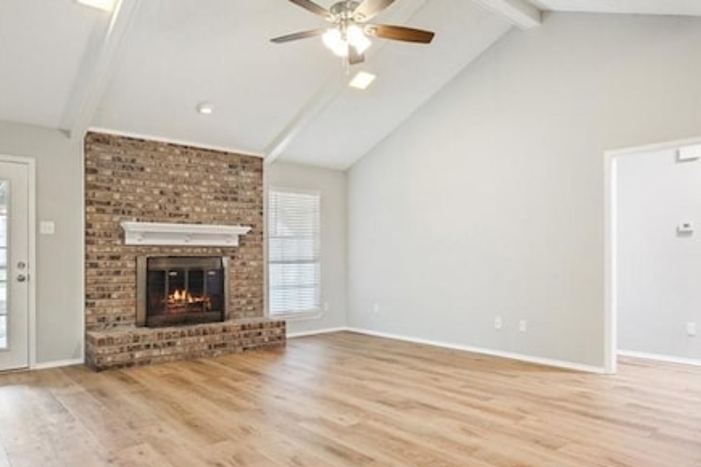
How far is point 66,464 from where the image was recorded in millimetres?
2669

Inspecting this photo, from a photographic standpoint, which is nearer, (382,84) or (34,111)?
(34,111)

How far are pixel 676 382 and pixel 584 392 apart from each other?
1.01 meters

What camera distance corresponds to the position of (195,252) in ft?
20.2

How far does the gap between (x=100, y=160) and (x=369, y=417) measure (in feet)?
13.5

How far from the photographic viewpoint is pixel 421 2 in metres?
4.92

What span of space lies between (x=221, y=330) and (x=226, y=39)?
308 centimetres

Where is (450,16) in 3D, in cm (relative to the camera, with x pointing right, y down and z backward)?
(101, -218, -524)

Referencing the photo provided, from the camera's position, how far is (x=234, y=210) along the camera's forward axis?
6566 millimetres

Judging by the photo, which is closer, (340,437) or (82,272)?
(340,437)

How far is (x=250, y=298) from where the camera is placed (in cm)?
662

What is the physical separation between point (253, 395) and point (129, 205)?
2.90 m

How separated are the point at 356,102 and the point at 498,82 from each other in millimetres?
1649

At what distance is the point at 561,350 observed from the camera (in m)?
5.02

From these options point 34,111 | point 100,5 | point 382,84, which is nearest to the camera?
point 100,5

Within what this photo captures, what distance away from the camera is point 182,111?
5599 millimetres

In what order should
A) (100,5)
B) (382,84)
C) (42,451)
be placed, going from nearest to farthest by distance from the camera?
(42,451), (100,5), (382,84)

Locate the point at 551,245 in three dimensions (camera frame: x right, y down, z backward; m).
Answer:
(2.09, 0.13, -5.19)

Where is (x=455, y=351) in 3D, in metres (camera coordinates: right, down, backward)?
(1.23, 1.40, -5.80)

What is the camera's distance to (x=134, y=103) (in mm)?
5273

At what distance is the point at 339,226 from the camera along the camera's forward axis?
25.3 feet

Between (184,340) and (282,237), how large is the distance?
218cm

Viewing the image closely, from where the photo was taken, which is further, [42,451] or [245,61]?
[245,61]
